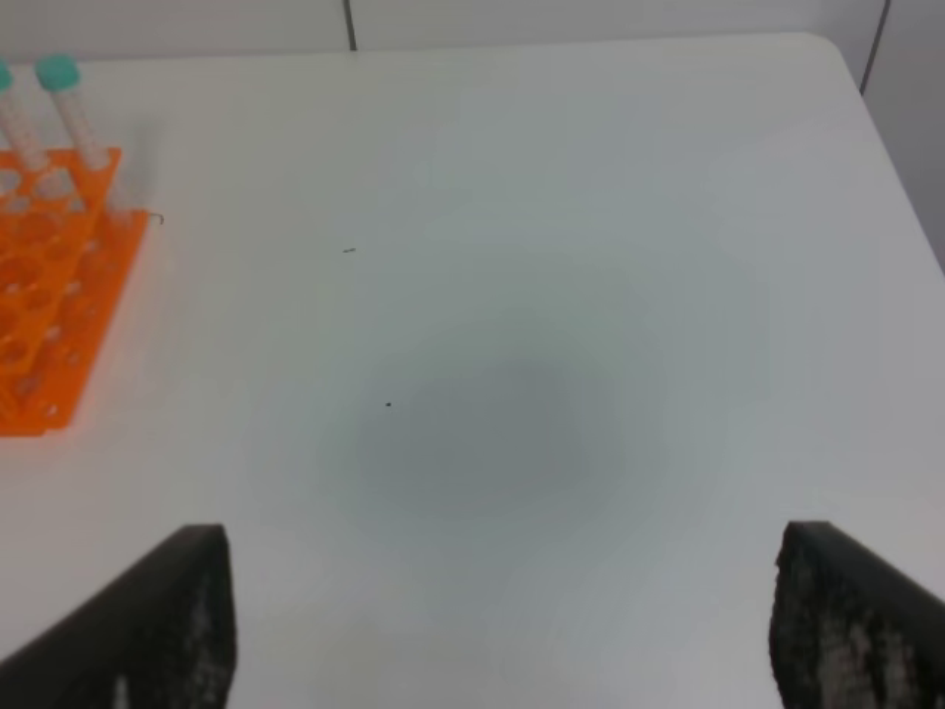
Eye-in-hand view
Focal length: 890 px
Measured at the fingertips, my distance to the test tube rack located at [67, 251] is 43 cm.
